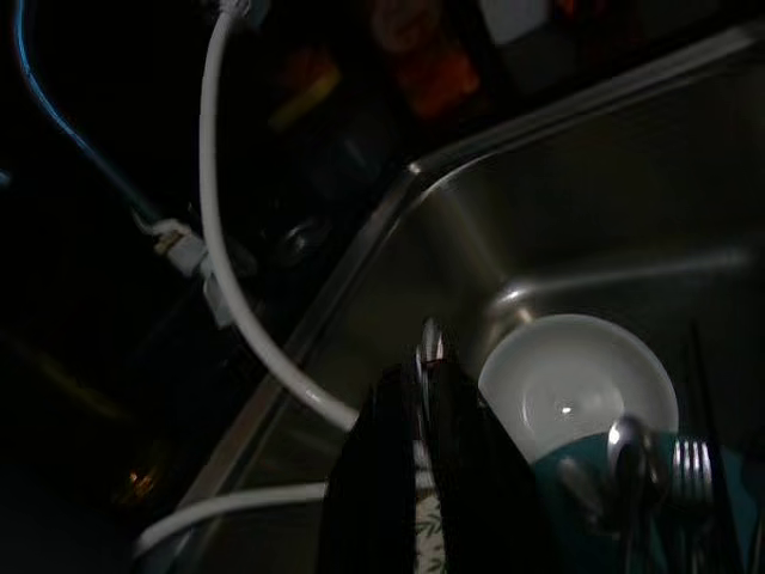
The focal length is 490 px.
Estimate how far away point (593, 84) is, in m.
0.446
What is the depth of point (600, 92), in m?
0.439
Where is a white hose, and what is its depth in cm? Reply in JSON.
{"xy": [240, 310], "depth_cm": 28.5}
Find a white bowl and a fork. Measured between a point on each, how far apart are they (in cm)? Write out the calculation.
White bowl: at (564, 376), depth ≈ 45.5 cm
Fork: at (691, 465), depth ≈ 33.5 cm
Difference in the image plane ≈ 6.0 cm
Depth difference = 45.5 - 33.5 = 12.0 cm
Distance = sqrt(difference in the image plane^2 + depth difference^2) = sqrt(6.0^2 + 12.0^2) = 13.4 cm
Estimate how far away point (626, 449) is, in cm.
36.7
